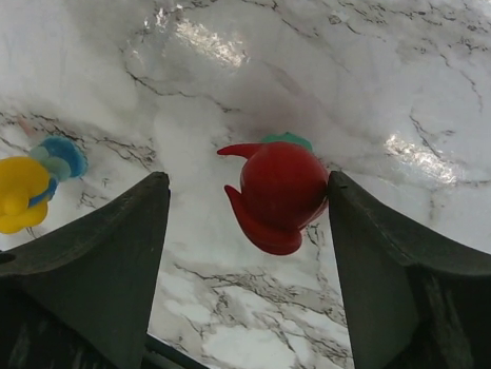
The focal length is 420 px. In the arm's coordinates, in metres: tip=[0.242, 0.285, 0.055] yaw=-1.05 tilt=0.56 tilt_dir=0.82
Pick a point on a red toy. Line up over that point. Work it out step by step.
Red toy: at (280, 198)
Where the gripper would land: (247, 182)
Gap right in the picture: about 0.014 m
Gap up in the picture: about -0.002 m
Picture right, in the arm's axes = (cos(yaw), sin(yaw)) = (cos(-1.05), sin(-1.05)) = (0.498, -0.867)
Picture up, in the arm's axes = (-sin(yaw), cos(yaw)) = (0.867, 0.498)
Move = gap right * picture right + gap up * picture up = 0.014 * (0.498, -0.867) + (-0.002) * (0.867, 0.498) = (0.005, -0.013) m
Goal = tip + move = (0.242, 0.285) + (0.005, -0.013) = (0.247, 0.272) m
Distance to move = sqrt(0.005^2 + (-0.013)^2) = 0.014 m
Lined up before moving (within 0.02 m)? 0.014 < 0.02, so yes
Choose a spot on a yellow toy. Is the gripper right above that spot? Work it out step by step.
Yellow toy: at (12, 196)
Where the gripper would land: (247, 182)
Gap right in the picture: about -0.096 m
Gap up in the picture: about -0.012 m
Picture right, in the arm's axes = (cos(yaw), sin(yaw)) = (cos(-1.05), sin(-1.05)) = (0.498, -0.867)
Picture up, in the arm's axes = (-sin(yaw), cos(yaw)) = (0.867, 0.498)
Move = gap right * picture right + gap up * picture up = -0.096 * (0.498, -0.867) + (-0.012) * (0.867, 0.498) = (-0.058, 0.077) m
Goal = tip + move = (0.242, 0.285) + (-0.058, 0.077) = (0.184, 0.362) m
Distance to move = sqrt((-0.058)^2 + 0.077^2) = 0.096 m
Lined up (within 0.02 m)? 0.096 >= 0.02, so no
